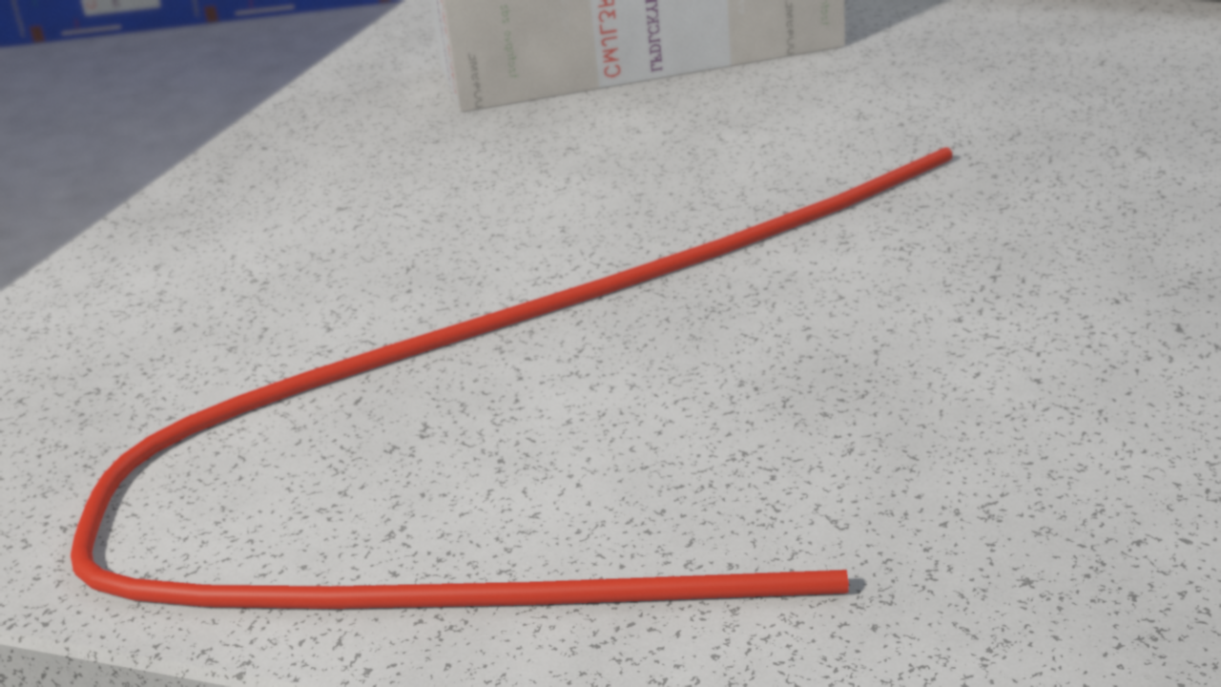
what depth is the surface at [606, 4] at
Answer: 577 mm
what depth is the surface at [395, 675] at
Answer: 308 mm
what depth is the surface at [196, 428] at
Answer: 395 mm
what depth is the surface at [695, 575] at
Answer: 319 mm
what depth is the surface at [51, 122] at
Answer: 2694 mm
